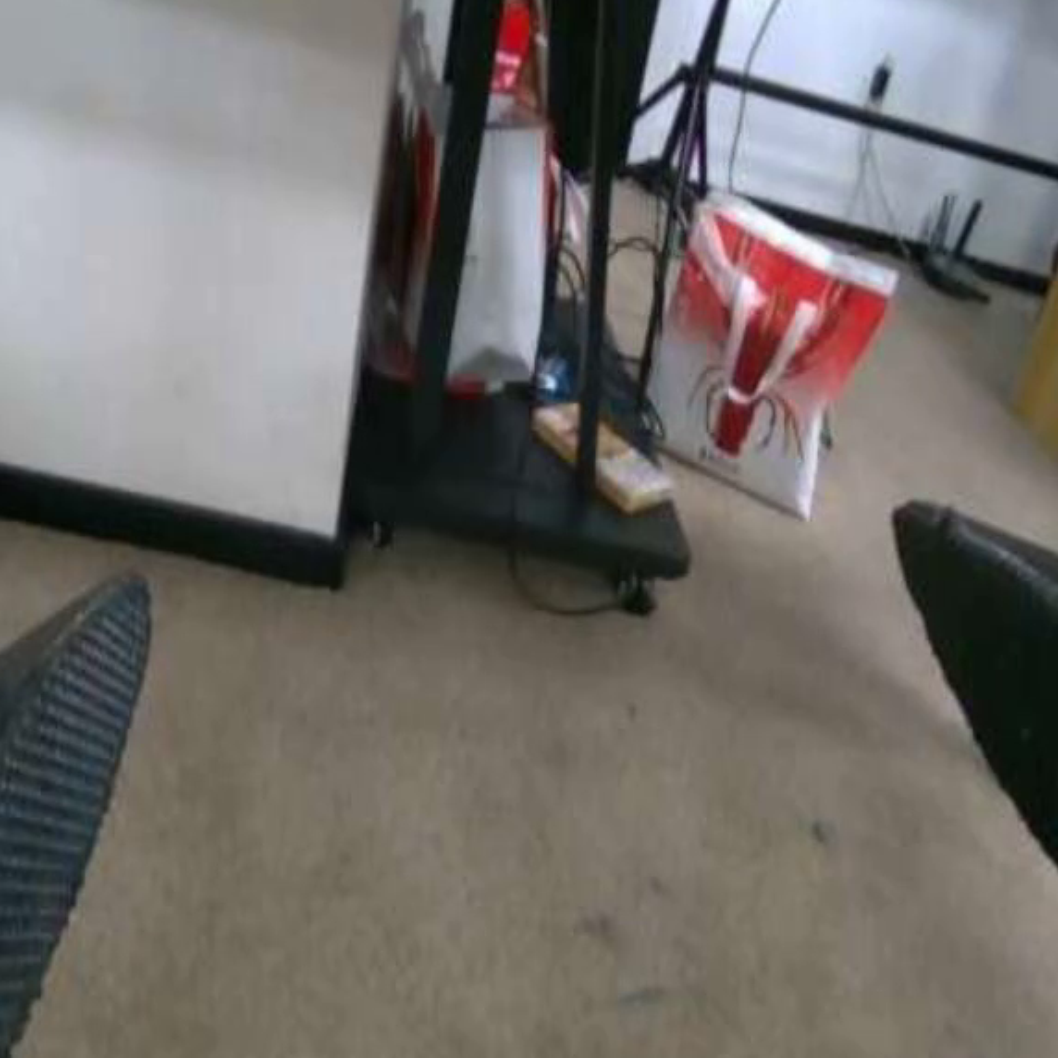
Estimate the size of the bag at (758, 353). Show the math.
Real span ≈ 26.4 cm
Edge pixels: (665, 319), (843, 385)
Apparent span = √((843 - 665)² + (385 - 319)²) = 190 px
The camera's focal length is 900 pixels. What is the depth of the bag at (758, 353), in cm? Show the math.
Depth = focal length · real span / apparent span = 900 · 26.4 / 190 = 125.1 cm
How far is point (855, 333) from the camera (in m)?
1.26
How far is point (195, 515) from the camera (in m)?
0.95
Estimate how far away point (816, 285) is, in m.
1.27
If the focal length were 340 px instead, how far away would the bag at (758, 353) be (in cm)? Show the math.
Depth = focal length · real span / apparent span = 340 · 26.4 / 190 = 47.2 cm
